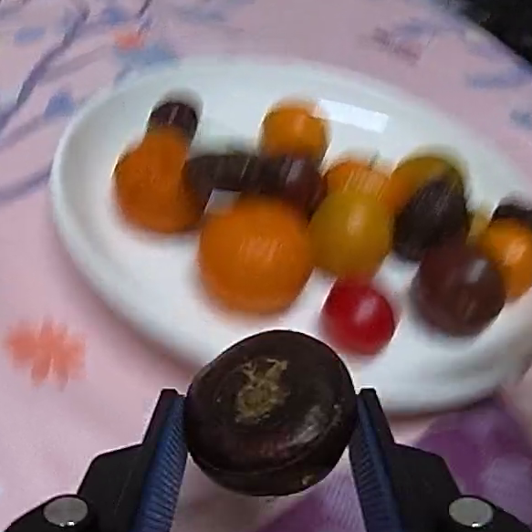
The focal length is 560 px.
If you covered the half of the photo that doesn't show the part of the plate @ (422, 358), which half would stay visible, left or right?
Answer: right
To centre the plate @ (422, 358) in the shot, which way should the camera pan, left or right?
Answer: right
